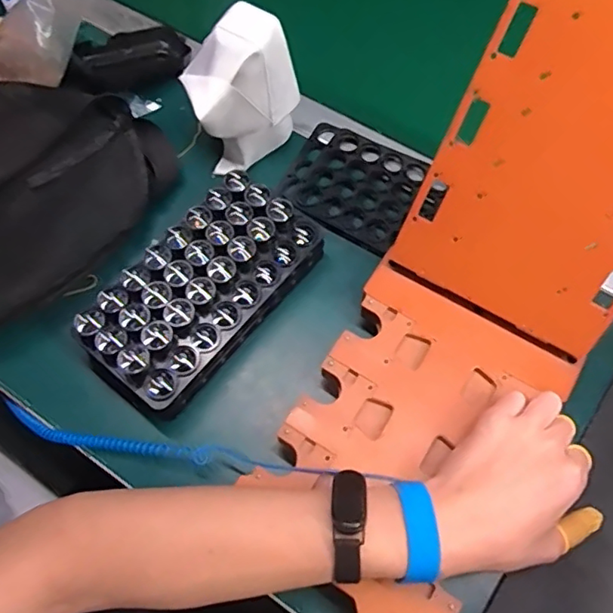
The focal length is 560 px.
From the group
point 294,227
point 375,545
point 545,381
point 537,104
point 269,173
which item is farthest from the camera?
point 269,173

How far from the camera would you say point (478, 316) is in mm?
435

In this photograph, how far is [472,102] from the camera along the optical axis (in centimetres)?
37.7

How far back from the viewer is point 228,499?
1.146 ft

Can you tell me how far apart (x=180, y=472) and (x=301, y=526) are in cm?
12.1

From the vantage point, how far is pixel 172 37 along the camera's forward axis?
0.587 metres

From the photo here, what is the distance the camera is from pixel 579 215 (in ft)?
1.232

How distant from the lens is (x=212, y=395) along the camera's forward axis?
0.448 meters

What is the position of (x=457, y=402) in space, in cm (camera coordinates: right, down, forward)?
(11.0, 7.1, 41.2)

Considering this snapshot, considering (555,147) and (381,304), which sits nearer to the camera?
(555,147)

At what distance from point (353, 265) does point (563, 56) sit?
0.219 m

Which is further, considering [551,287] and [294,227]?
[294,227]

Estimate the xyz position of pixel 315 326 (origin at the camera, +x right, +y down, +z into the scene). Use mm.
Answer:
(7, 17, 466)

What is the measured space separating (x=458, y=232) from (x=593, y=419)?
0.183 metres

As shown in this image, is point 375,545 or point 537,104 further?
point 537,104

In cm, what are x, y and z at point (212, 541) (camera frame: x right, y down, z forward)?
(-5.5, 13.7, 32.7)

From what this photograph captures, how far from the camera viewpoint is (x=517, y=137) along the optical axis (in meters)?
0.374

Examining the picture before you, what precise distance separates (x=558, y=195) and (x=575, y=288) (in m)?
0.065

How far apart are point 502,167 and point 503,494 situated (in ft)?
0.702

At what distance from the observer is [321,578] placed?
33.0 cm

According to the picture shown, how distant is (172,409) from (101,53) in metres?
0.370

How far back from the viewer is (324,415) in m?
0.405

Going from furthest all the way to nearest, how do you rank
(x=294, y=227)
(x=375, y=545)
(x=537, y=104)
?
(x=294, y=227), (x=537, y=104), (x=375, y=545)
